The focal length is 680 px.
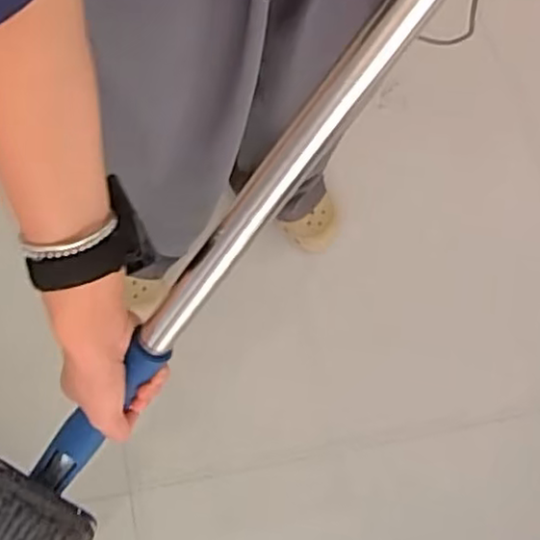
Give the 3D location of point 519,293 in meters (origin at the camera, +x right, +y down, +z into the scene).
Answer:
(0.460, 0.037, 1.362)

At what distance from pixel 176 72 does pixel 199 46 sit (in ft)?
0.161

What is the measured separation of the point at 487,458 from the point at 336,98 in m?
1.079

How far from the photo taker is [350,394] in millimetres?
1260

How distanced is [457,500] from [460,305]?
0.337m

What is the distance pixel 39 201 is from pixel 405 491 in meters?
1.041

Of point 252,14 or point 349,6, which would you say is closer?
point 252,14

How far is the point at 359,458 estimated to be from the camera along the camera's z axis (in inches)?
49.54

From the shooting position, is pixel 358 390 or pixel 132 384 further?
pixel 358 390

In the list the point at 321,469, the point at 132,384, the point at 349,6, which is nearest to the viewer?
the point at 132,384

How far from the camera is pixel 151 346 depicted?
1.523 feet

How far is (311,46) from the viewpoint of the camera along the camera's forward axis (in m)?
0.725

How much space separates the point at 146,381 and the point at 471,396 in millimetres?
955

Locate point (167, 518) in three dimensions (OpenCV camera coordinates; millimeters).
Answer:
(-164, 385, 1097)

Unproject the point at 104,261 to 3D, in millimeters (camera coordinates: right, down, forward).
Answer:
(-111, -6, 444)

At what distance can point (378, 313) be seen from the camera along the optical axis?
128.0 cm

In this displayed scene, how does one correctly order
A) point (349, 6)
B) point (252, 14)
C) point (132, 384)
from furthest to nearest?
point (349, 6) → point (252, 14) → point (132, 384)

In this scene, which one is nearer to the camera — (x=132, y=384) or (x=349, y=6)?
(x=132, y=384)

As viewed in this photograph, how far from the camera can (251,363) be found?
1.209 meters

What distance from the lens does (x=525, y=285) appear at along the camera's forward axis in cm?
136.8

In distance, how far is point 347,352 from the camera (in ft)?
4.136

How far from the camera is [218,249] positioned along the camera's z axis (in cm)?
41.7

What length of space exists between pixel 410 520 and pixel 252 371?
0.368 m
